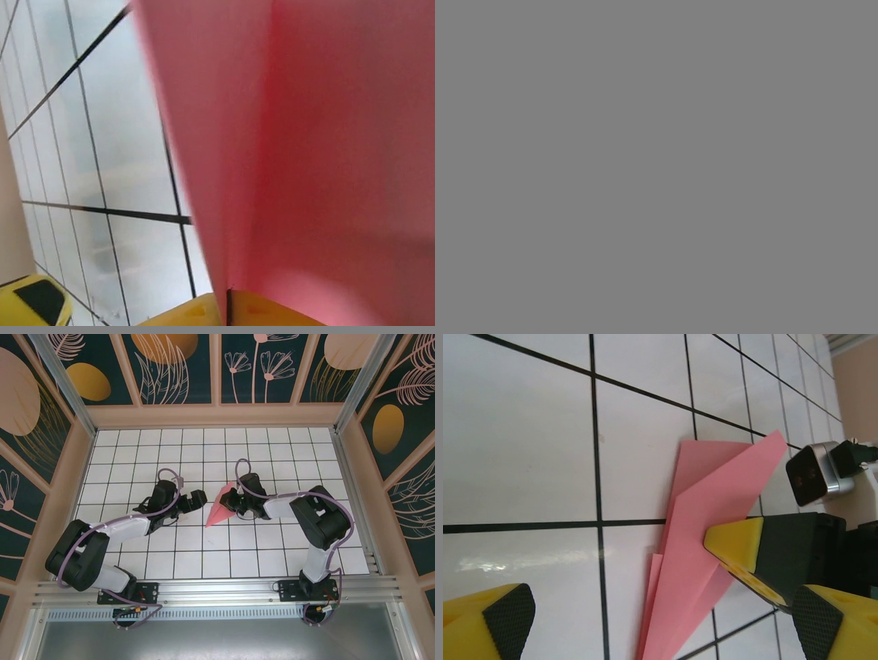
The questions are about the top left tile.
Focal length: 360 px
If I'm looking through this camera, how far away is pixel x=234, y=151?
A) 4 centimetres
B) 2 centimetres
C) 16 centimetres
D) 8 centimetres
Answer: D
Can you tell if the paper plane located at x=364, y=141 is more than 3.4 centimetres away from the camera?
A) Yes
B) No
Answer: A
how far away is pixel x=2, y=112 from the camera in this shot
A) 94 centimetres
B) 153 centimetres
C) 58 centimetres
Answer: C
